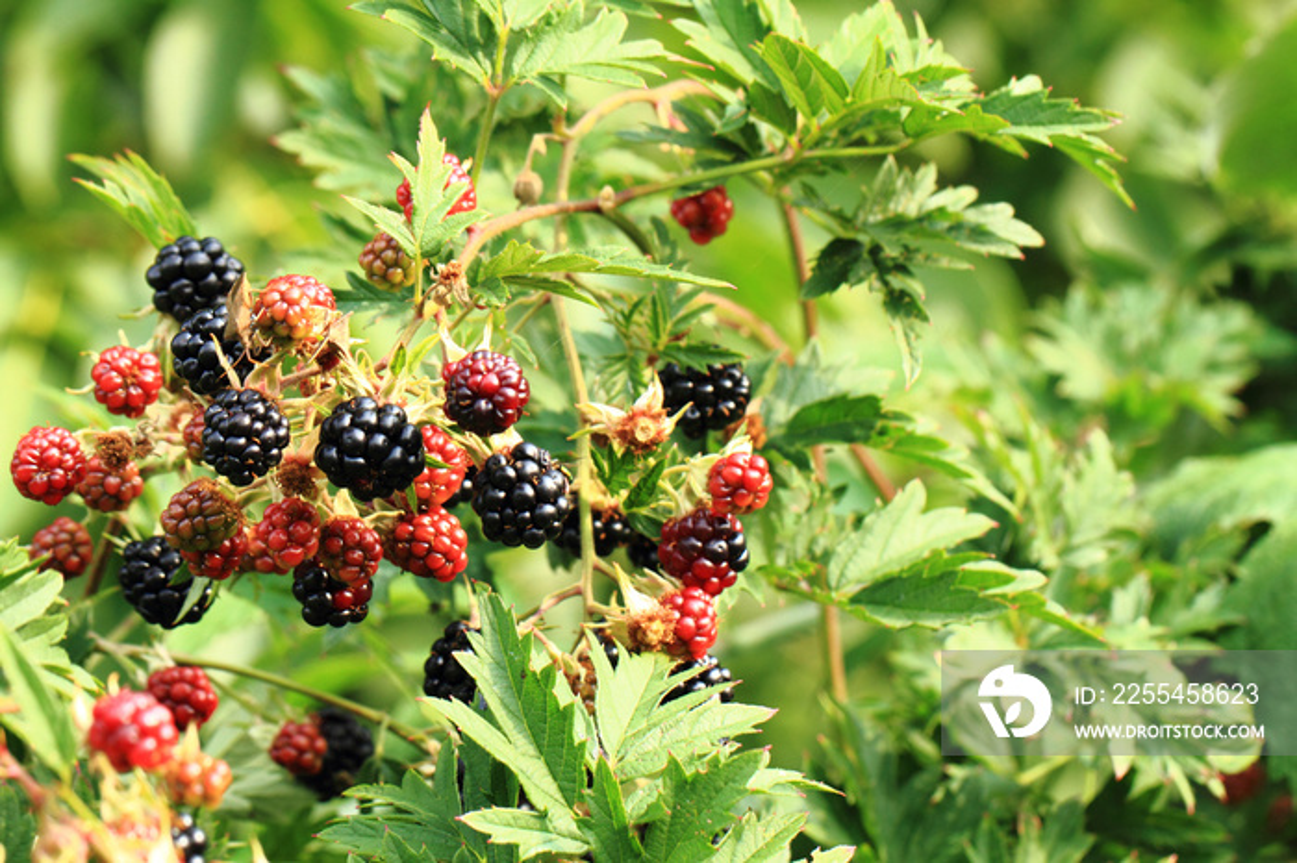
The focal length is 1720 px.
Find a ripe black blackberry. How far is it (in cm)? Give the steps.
Position in the image: (369, 449)
Opposite edges: (321, 432), (423, 467)
Size in the image = √((423 - 321)² + (467 - 432)²) = 108 px
True size ≈ 1.9 cm
Depth = focal length · true size / size in the image = 1720 · 1.9 / 108 = 30.3 cm
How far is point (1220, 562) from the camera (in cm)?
48.4
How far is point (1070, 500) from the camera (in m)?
0.463
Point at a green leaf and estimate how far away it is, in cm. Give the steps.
Position in the image: (582, 262)
Opposite edges: (484, 260), (732, 286)
Size in the image = √((732 - 484)² + (286 - 260)²) = 249 px
True size ≈ 4.7 cm
Depth = focal length · true size / size in the image = 1720 · 4.7 / 249 = 32.5 cm
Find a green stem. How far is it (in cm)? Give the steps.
Position in the image: (273, 682)
Opposite edges: (95, 637), (425, 734)
Size in the image = √((425 - 95)² + (734 - 637)²) = 344 px
True size ≈ 7.3 cm
Depth = focal length · true size / size in the image = 1720 · 7.3 / 344 = 36.5 cm
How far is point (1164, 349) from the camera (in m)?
0.572
